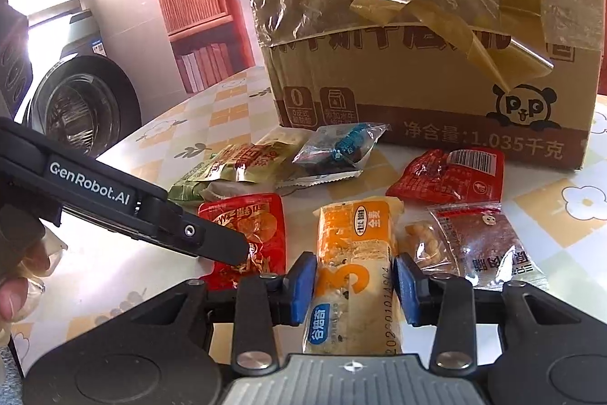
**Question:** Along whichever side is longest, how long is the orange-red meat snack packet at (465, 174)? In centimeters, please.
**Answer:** 7.4 cm

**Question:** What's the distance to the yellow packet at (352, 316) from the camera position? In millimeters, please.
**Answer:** 115 mm

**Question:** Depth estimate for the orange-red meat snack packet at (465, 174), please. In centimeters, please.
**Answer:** 22.4 cm

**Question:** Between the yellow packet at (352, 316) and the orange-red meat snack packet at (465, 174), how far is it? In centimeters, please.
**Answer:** 14.4 cm

